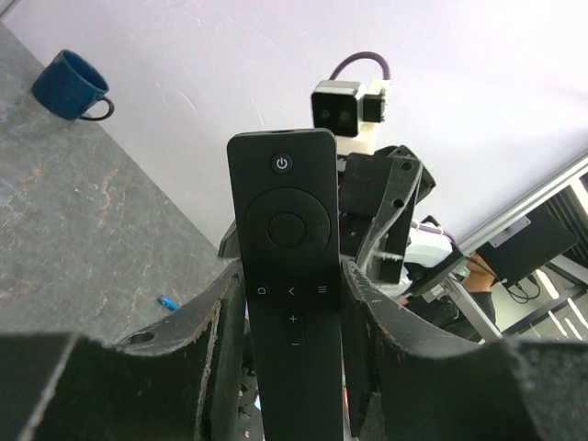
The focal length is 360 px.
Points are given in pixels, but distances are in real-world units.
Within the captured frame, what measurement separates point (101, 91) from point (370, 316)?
2.265ft

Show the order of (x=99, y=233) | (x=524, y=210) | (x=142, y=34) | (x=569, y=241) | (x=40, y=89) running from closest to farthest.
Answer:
(x=99, y=233) → (x=40, y=89) → (x=142, y=34) → (x=524, y=210) → (x=569, y=241)

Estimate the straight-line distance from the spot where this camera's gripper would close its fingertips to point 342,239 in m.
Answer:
0.162

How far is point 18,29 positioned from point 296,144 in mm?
887

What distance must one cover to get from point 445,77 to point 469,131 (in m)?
0.131

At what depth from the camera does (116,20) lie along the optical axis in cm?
71.6

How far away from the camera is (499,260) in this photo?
98.9 centimetres

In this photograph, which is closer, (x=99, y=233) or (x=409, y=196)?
(x=409, y=196)

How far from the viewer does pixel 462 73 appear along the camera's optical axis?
2.483 ft

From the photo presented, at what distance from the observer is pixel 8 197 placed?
0.421 m

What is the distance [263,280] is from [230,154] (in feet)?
0.161

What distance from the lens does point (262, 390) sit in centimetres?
15.5

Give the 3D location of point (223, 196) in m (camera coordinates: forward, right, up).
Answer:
(0.818, -0.172, 0.057)

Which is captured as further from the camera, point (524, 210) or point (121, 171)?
point (524, 210)

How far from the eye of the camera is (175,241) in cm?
68.4

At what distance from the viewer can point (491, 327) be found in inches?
40.27

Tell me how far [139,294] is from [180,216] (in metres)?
0.291

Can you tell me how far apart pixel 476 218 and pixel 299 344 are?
82.9 centimetres

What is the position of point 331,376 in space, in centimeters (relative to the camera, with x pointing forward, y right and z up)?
(15.5, 1.4, -6.7)

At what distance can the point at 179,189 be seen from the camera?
0.807 meters

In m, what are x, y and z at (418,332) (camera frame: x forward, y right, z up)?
(0.080, 0.026, -0.025)

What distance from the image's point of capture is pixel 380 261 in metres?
0.265

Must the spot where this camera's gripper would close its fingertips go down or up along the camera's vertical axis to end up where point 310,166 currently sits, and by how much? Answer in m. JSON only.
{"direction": "up", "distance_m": 0.038}

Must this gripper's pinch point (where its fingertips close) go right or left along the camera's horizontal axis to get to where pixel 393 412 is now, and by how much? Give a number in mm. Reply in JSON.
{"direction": "right", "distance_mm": 19}

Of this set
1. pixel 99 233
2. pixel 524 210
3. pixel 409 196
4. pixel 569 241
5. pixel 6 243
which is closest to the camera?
pixel 409 196

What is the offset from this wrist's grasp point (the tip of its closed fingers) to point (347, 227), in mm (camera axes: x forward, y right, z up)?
(153, 42, 14)
